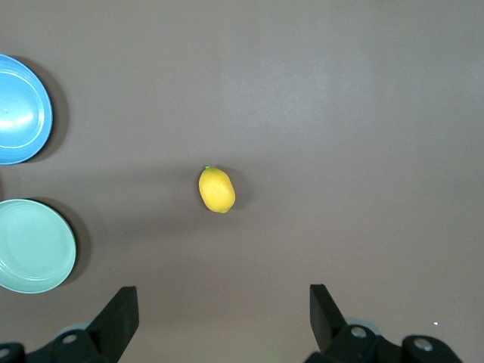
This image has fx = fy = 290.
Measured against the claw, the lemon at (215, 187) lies left.
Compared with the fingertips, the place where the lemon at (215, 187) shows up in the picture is higher.
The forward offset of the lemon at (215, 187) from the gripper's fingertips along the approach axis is 36.2 centimetres.
